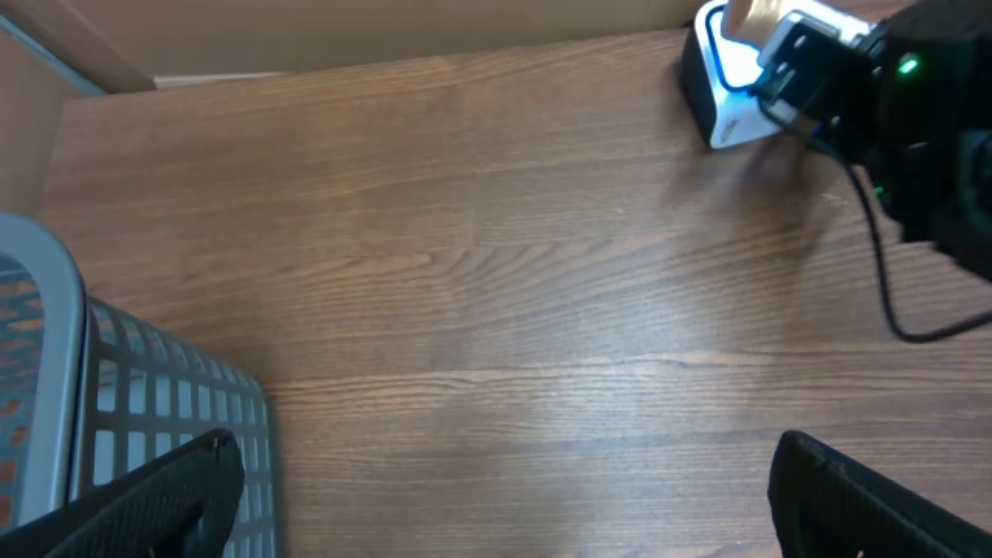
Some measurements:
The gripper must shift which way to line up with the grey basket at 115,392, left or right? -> left
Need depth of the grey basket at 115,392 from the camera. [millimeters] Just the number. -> 269
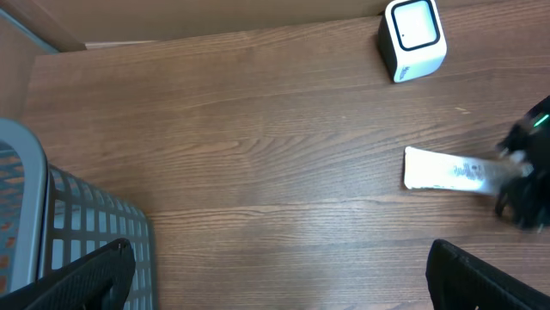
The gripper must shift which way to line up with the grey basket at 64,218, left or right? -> left
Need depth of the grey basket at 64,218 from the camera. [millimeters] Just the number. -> 270
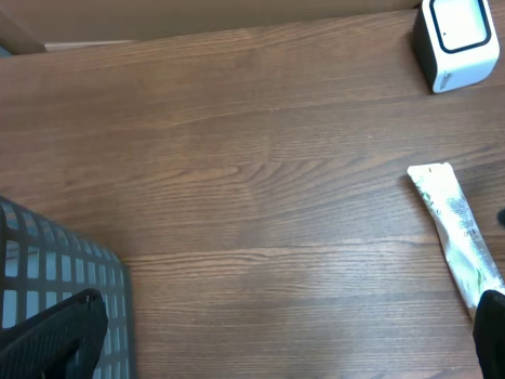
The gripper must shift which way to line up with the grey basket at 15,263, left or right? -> left
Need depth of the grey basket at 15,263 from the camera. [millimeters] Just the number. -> 269
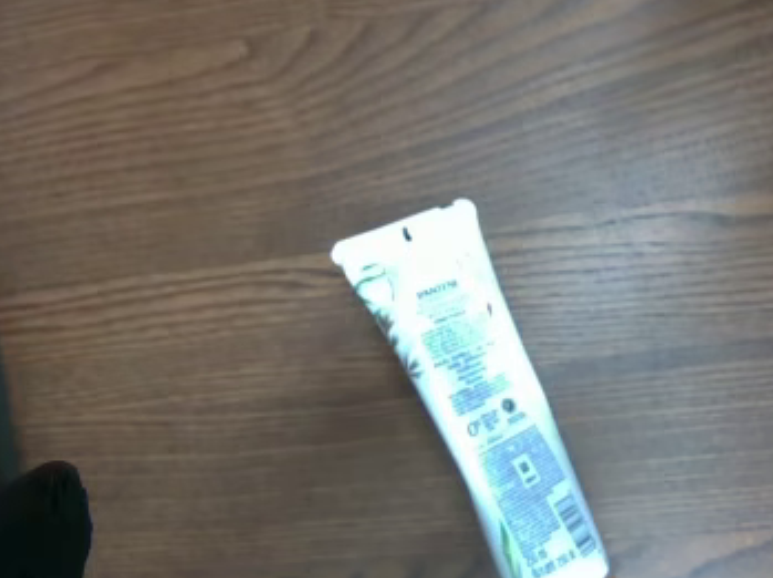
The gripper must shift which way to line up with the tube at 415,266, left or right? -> left
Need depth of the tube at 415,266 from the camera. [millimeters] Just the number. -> 346
